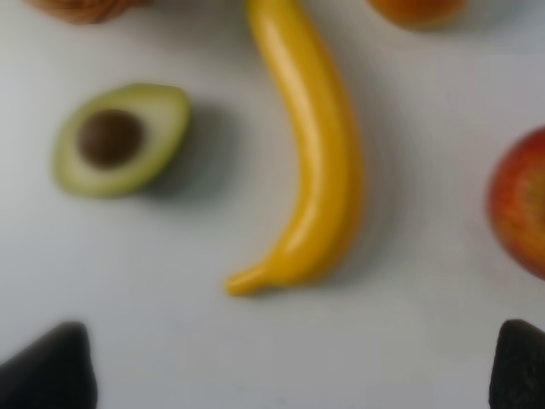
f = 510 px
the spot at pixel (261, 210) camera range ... 12.7 in
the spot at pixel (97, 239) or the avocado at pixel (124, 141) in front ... The avocado at pixel (124, 141)
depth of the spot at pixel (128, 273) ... 13.3 in
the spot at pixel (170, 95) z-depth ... 12.1 in
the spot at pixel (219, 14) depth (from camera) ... 13.0 in
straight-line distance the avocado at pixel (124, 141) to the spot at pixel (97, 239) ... 3.2 in
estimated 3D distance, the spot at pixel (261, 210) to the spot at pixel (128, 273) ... 3.8 in
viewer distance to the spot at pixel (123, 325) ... 13.3 in
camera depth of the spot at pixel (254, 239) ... 12.7 in
